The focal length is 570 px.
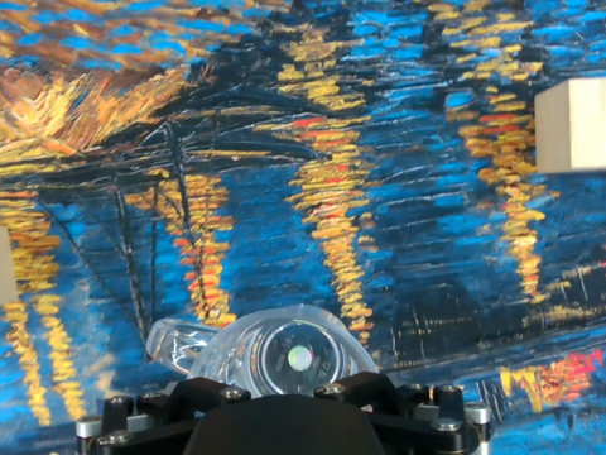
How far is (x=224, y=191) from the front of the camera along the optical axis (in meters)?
0.455

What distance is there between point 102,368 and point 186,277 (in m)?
0.101

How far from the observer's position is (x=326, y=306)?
457mm

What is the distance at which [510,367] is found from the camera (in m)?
0.458

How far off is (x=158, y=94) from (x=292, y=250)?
16.4 centimetres

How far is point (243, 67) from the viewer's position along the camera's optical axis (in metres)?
0.451

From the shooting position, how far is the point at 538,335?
0.457 metres

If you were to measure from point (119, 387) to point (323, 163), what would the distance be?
246 mm

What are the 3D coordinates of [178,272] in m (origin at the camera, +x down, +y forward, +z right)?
(0.036, 0.457, -0.100)

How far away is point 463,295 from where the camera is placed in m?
0.457

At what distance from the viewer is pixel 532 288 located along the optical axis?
45.6 cm

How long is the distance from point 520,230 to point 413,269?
8.9 cm

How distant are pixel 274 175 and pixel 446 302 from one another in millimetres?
170

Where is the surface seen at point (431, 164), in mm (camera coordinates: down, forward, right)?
(-49, 453, 101)

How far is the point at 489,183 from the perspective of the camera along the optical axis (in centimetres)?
45.3

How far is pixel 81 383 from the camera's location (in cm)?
46.1

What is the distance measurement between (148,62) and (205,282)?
0.180 metres

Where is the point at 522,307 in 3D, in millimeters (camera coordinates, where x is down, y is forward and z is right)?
(63, 456, 173)
